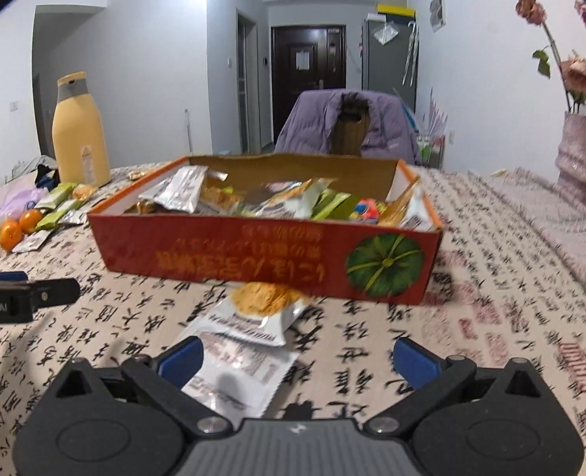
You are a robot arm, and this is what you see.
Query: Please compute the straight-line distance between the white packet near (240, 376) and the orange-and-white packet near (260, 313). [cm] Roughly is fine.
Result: approximately 5 cm
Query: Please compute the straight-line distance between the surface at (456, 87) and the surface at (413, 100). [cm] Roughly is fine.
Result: approximately 124 cm
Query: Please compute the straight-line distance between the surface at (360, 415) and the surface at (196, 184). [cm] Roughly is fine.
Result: approximately 24 cm
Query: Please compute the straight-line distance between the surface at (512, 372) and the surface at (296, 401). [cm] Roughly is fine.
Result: approximately 13 cm
